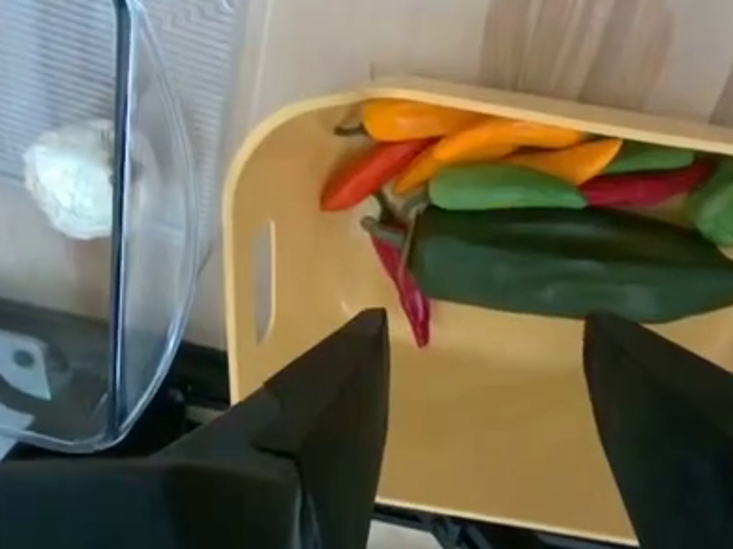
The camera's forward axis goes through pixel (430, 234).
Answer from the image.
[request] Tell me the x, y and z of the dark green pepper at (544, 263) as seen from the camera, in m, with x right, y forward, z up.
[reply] 0.040, 0.216, -0.010
